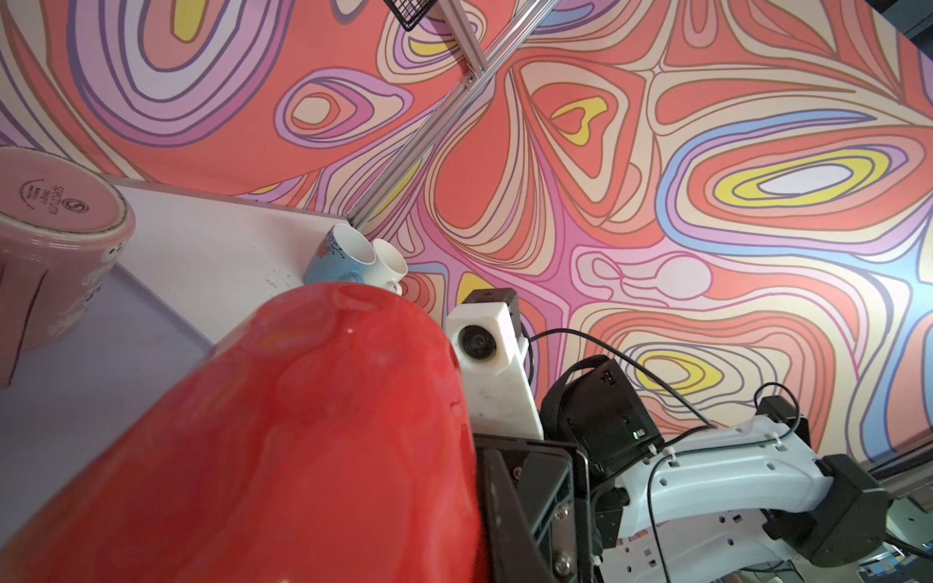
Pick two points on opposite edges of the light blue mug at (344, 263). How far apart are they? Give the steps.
True size ≈ 7.9 cm
Opposite edges: (317, 249), (364, 273)
Size in the image = √((364 - 317)² + (273 - 249)²) = 53 px
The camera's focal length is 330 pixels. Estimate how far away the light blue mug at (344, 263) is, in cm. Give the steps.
Distance = focal length · true size / size in the image = 330 · 7.9 / 53 = 49.2 cm
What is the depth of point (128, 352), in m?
0.30
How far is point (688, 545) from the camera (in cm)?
35.0
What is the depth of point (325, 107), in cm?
56.1
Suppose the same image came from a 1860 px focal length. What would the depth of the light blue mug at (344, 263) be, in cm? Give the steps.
Distance = focal length · true size / size in the image = 1860 · 7.9 / 53 = 277.2 cm
